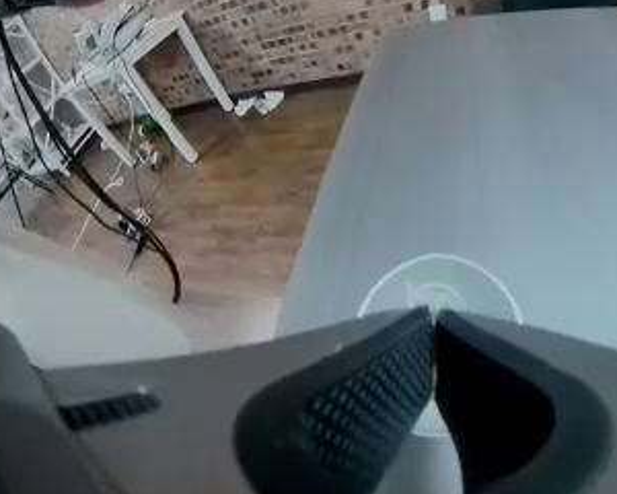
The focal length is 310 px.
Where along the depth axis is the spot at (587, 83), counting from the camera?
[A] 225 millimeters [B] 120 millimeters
A
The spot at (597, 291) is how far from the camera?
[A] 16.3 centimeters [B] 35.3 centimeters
A
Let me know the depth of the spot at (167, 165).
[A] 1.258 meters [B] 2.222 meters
B
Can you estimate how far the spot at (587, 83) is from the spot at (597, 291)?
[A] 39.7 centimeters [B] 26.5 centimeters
B
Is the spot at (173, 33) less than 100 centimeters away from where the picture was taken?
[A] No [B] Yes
A
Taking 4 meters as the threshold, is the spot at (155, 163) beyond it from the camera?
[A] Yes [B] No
B
